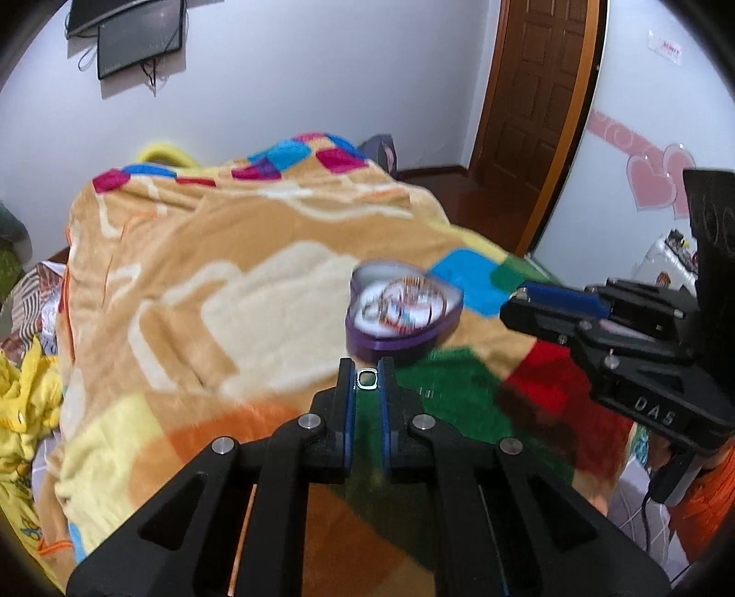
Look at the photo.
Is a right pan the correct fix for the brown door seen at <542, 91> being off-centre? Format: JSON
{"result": "yes"}
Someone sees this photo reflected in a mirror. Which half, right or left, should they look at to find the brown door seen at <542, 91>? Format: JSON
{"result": "left"}
